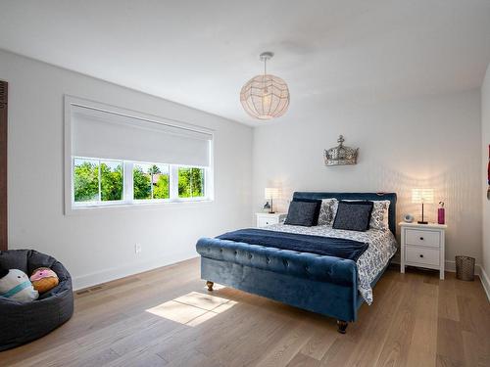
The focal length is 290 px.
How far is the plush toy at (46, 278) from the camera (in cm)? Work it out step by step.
Edges: (32, 285), (56, 272)
Actual span ≈ 23.1 cm
Span in the image = √((56 - 32)² + (285 - 272)²) = 27 px
Depth = focal length · actual span / span in the image = 290 · 23.1 / 27 = 248.1 cm
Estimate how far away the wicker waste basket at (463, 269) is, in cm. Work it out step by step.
Edges: (465, 255), (465, 280)
Actual span ≈ 30.2 cm
Span in the image = 280 - 255 = 25 px
Depth = focal length · actual span / span in the image = 290 · 30.2 / 25 = 350.3 cm
